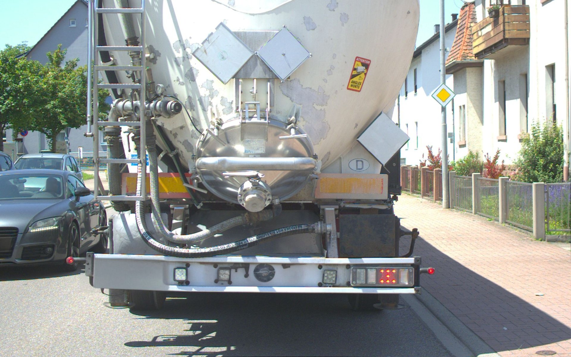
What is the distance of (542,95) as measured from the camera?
27.6 meters

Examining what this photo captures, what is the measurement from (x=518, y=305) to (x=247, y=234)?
11.7 feet

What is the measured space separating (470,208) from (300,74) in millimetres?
16724

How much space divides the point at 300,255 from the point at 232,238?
0.52 meters

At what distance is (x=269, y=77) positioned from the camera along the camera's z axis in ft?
22.8

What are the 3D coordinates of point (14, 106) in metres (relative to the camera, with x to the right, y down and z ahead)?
(-8.20, -2.06, 31.00)

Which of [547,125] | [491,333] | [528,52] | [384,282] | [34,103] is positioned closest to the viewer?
[384,282]

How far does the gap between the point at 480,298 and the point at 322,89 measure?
430 centimetres

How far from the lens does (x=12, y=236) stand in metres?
13.0

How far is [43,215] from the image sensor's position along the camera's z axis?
13150 mm

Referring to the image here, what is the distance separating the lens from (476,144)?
3467cm

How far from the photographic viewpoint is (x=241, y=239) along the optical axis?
298 inches

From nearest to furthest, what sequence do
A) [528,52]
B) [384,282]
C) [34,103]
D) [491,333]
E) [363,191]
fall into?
[384,282] → [363,191] → [491,333] → [528,52] → [34,103]

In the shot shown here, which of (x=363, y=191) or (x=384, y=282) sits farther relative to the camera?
(x=363, y=191)

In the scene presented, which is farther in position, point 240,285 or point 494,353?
point 494,353

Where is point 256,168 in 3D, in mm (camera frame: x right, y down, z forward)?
(-178, -44, 6700)

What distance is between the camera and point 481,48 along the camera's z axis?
34509mm

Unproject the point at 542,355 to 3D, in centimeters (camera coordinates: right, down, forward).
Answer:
(192, 133, 758)

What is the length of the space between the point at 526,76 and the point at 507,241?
1438 centimetres

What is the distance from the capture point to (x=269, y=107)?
697 cm

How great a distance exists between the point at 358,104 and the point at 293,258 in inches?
47.8

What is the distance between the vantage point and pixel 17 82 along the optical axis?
3154cm

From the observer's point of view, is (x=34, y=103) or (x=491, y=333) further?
(x=34, y=103)
